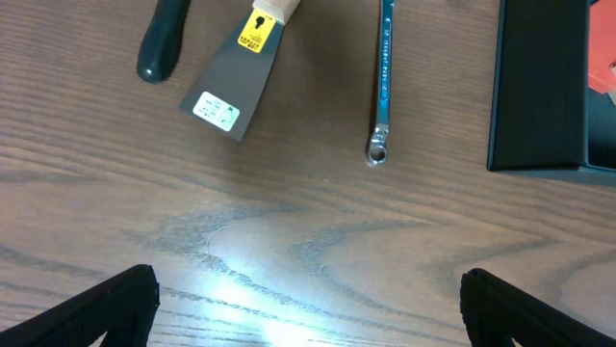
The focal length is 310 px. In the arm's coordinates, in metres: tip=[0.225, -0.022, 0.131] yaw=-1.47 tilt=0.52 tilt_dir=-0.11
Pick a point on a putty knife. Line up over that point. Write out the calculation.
Putty knife: pixel (236, 92)
Where the gripper would land: (286, 229)
Error right in the image ≈ -0.039 m
Error up in the image ≈ 0.100 m
Image right, in the arm's axes = (cos(yaw), sin(yaw)) = (cos(-1.47), sin(-1.47)) = (0.101, -0.995)
Image up, in the arm's axes = (-sin(yaw), cos(yaw)) = (0.995, 0.101)
Move = error right × image right + error up × image up = -0.039 × (0.101, -0.995) + 0.100 × (0.995, 0.101) = (0.096, 0.049) m
Goal = tip + move = (0.225, -0.022) + (0.096, 0.049) = (0.321, 0.027) m
Length of the move = √(0.096² + 0.049²) = 0.108 m
Lined up to begin with (within 0.02 m)? 0.108 ≥ 0.02, so no
